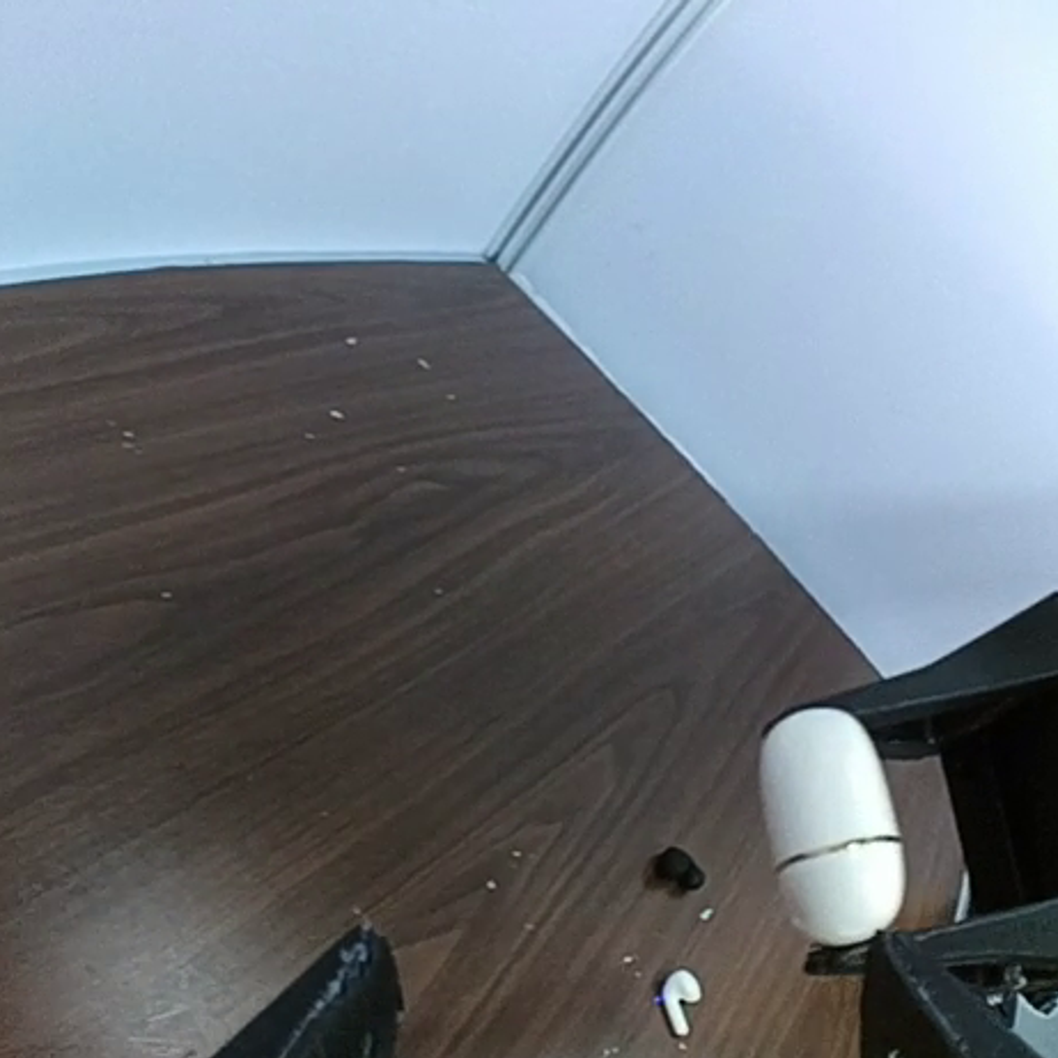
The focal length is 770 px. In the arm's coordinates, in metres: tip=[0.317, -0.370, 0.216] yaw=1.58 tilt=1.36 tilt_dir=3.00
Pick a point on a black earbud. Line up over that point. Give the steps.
Black earbud: at (675, 866)
Going straight down, the gripper lands: below the picture
Error right in the picture ~ 0.161 m
Error up in the picture ~ 0.156 m
Picture right, in the arm's axes = (cos(yaw), sin(yaw)) = (cos(1.58), sin(1.58)) = (-0.009, 1.000)
Picture up, in the arm's axes = (-sin(yaw), cos(yaw)) = (-1.000, -0.009)
Move = error right * picture right + error up * picture up = 0.161 * (-0.009, 1.000) + 0.156 * (-1.000, -0.009) = (-0.157, 0.160) m
New position = tip + move = (0.317, -0.370) + (-0.157, 0.160) = (0.160, -0.210) m
Length of the move = sqrt((-0.157)**2 + 0.160**2) = 0.224 m
Lined up before moving (within 0.02 m)? 0.224 >= 0.02, so no
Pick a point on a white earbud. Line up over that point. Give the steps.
White earbud: at (680, 988)
Going straight down, the gripper lands: below the picture
Error right in the picture ~ 0.165 m
Error up in the picture ~ 0.091 m
Picture right, in the arm's axes = (cos(yaw), sin(yaw)) = (cos(1.58), sin(1.58)) = (-0.009, 1.000)
Picture up, in the arm's axes = (-sin(yaw), cos(yaw)) = (-1.000, -0.009)
Move = error right * picture right + error up * picture up = 0.165 * (-0.009, 1.000) + 0.091 * (-1.000, -0.009) = (-0.092, 0.164) m
New position = tip + move = (0.317, -0.370) + (-0.092, 0.164) = (0.225, -0.206) m
Length of the move = sqrt((-0.092)**2 + 0.164**2) = 0.188 m
Lined up before moving (within 0.02 m)? 0.188 >= 0.02, so no
